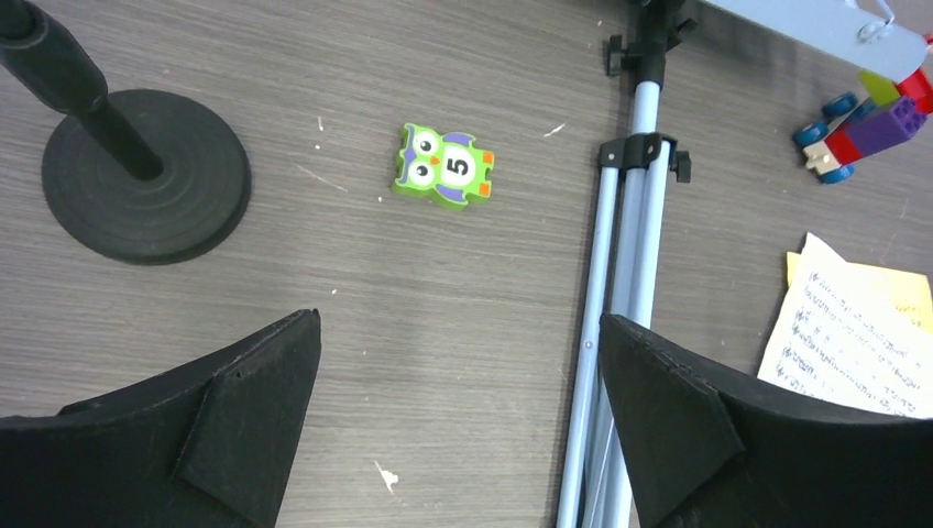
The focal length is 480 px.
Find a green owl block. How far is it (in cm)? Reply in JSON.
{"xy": [445, 167], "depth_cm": 33.7}
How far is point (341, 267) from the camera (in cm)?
32.2
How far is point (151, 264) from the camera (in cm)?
28.4
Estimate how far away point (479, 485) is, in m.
0.326
